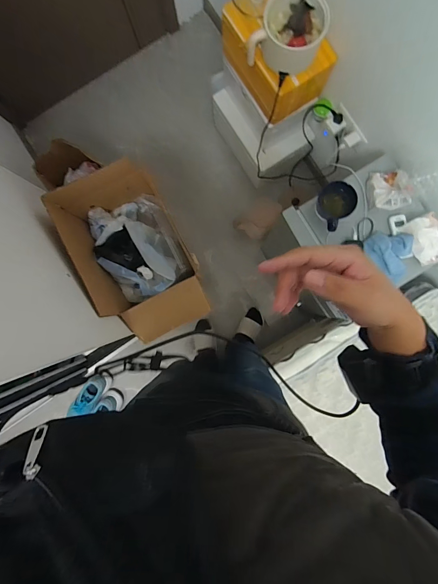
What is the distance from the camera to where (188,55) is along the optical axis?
64.90 inches

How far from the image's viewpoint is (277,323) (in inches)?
57.69

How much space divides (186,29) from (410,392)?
6.465 ft

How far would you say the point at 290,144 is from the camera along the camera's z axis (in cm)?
128.9

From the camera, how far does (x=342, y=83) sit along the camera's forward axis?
3.479 ft

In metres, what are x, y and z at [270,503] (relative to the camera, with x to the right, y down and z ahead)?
(0.036, 0.146, 0.222)

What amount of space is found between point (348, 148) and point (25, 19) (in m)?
1.482

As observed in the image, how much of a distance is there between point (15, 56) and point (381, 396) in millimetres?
1927

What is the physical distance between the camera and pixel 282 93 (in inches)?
39.72

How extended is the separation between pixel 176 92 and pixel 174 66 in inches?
4.68

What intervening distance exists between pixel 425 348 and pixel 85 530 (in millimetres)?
337

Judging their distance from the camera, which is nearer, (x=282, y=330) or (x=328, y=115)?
(x=328, y=115)

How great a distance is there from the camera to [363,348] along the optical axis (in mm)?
380

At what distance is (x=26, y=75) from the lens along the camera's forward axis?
1.512 metres

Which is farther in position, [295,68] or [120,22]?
[120,22]

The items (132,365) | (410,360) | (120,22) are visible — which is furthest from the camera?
(120,22)

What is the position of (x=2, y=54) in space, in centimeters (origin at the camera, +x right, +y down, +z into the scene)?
(-94.9, -104.1, 139.9)

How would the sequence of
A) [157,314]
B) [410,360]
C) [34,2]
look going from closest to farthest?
[410,360] → [157,314] → [34,2]

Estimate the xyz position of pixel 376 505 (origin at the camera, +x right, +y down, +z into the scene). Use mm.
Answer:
(105, 142, 212)

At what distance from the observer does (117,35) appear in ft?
5.137

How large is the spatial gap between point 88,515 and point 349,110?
1.285 meters

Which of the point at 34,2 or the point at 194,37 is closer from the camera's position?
the point at 34,2

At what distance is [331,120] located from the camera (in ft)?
3.706
